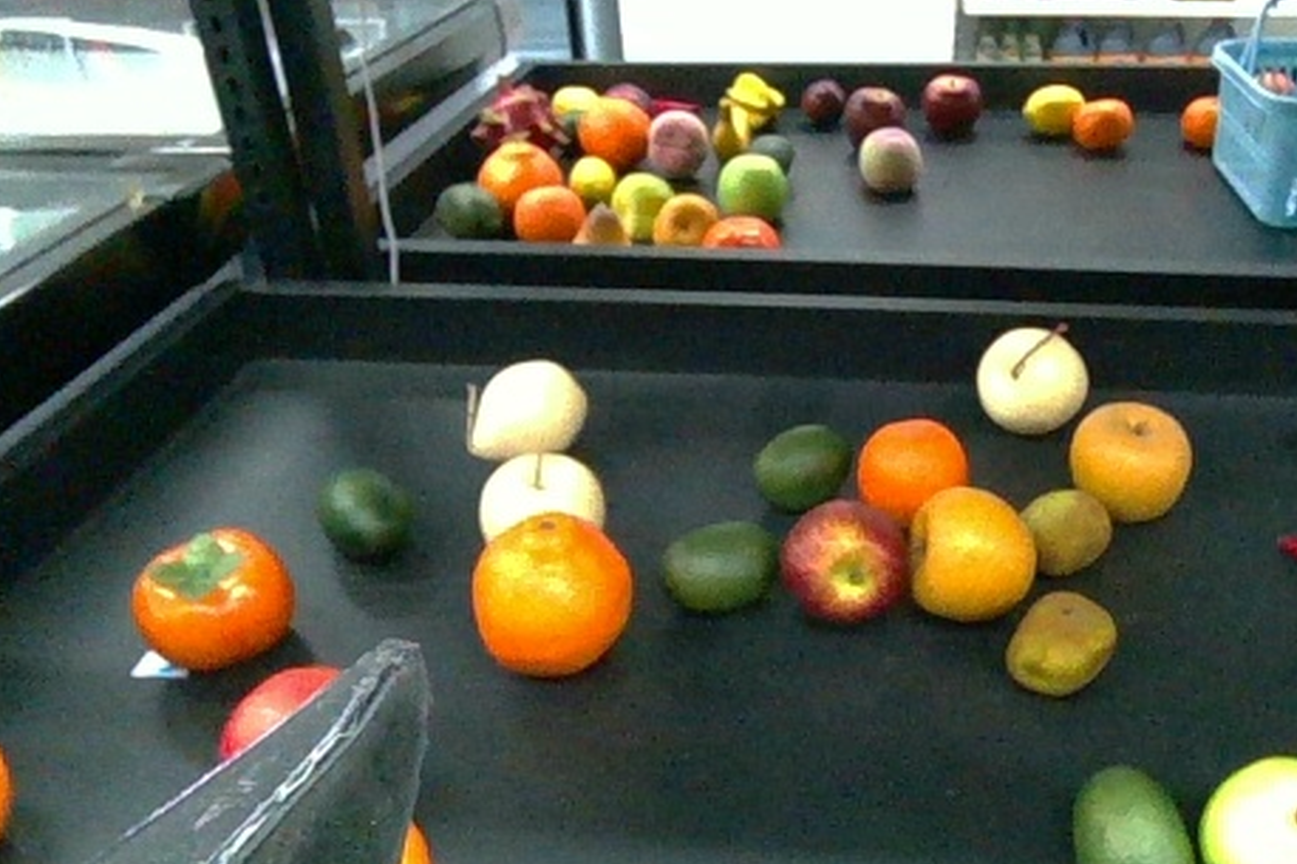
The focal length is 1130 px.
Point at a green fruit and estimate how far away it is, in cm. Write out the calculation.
Location: (1134, 851)
Edges: (1076, 862), (1191, 842)
Span in pixels = √((1191 − 1076)² + (862 − 842)²) = 117 px
Actual span ≈ 5.7 cm
Distance = focal length × actual span / span in pixels = 1130 × 5.7 / 117 = 55.1 cm
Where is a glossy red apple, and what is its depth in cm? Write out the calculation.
Location: (845, 553)
Edges: (780, 560), (907, 560)
Span in pixels = 907 − 780 = 127 px
Actual span ≈ 8.4 cm
Distance = focal length × actual span / span in pixels = 1130 × 8.4 / 127 = 74.7 cm
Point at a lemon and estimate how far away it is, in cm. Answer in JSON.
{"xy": [1052, 109], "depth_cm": 188.7}
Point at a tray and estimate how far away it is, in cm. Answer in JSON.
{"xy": [800, 822], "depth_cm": 61.5}
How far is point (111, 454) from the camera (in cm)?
88.4
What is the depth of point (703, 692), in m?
0.699
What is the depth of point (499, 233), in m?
1.395
